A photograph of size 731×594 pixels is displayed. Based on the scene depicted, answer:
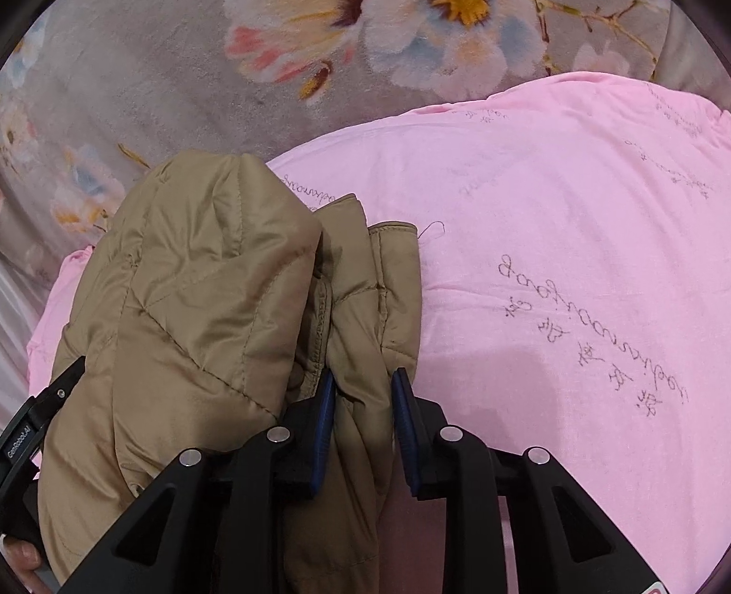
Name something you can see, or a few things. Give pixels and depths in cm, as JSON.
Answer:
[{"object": "cuff", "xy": [392, 236], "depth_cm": 14.7}, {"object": "jacket", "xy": [196, 312], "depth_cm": 9.3}, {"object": "pink sheet", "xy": [573, 274], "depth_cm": 11.8}]

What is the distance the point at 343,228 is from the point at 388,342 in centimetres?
6.1

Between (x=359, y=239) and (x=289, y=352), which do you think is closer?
(x=289, y=352)

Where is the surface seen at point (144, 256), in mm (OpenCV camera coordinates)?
(-110, -21, 114)

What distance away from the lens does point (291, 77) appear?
0.258 metres

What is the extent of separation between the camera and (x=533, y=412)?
3.66 inches

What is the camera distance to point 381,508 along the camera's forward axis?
91 mm

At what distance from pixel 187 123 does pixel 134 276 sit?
0.298 m

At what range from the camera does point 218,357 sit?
0.088 m

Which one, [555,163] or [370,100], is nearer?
[555,163]

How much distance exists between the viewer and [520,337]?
113mm

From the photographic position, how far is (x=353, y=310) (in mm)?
120

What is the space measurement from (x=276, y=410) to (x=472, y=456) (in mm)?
62

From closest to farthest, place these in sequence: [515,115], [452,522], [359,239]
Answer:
[452,522]
[359,239]
[515,115]

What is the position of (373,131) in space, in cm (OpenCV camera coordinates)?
(0.8, -17.6, 27.5)

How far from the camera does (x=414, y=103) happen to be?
30.3cm

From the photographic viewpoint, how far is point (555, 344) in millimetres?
104

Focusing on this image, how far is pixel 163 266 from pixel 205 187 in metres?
0.043
